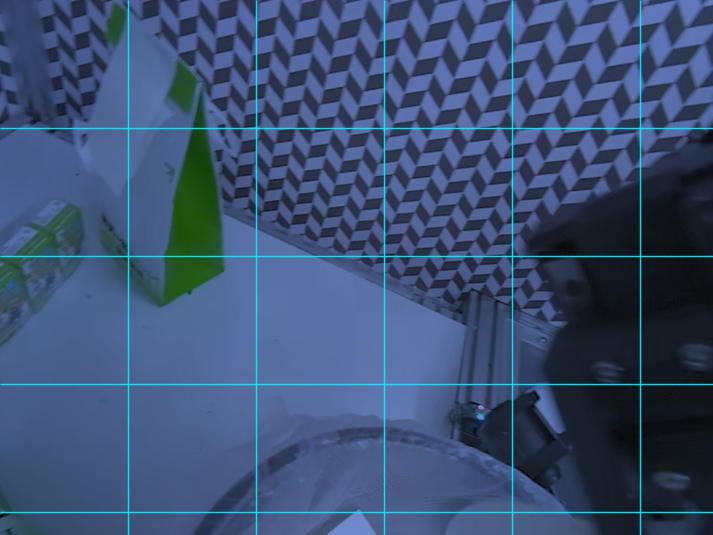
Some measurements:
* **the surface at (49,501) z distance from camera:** 0.41 meters.
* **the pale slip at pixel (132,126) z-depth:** 0.46 meters.
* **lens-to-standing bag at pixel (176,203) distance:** 0.51 meters.
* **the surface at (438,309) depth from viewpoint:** 0.75 meters.
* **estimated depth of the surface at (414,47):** 0.59 meters.
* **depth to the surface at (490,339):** 0.71 meters.
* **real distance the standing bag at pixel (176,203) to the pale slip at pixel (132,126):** 0.08 meters.
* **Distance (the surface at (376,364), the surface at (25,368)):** 0.39 meters.
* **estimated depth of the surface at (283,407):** 0.55 meters.
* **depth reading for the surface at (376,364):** 0.63 meters.
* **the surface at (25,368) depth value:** 0.48 meters.
